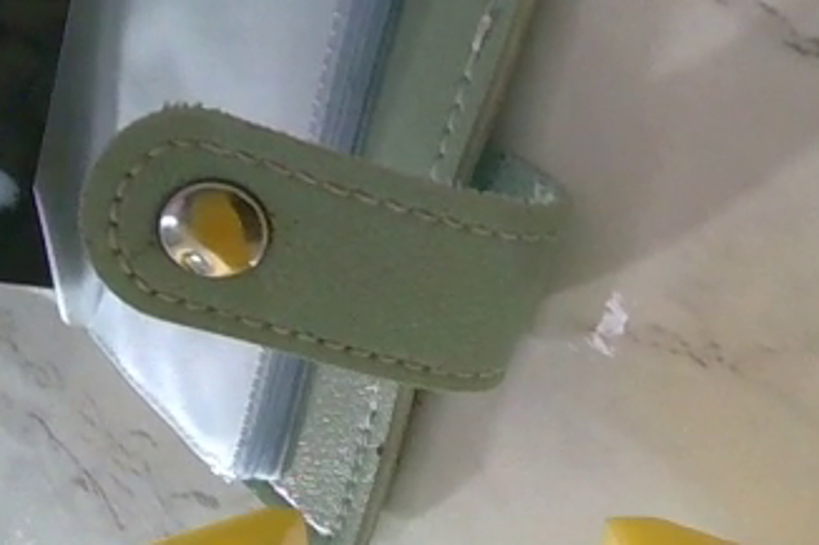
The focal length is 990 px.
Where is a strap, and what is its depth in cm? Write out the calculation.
Location: (395, 275)
Opposite edges: (80, 209), (546, 286)
Apparent span = sqrt((546 - 80)**2 + (286 - 209)**2) = 472 px
True span ~ 4.4 cm
Depth = focal length * true span / apparent span = 990 * 4.4 / 472 = 9.2 cm
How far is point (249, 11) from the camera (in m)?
0.120
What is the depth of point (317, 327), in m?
0.094
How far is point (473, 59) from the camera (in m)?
0.109
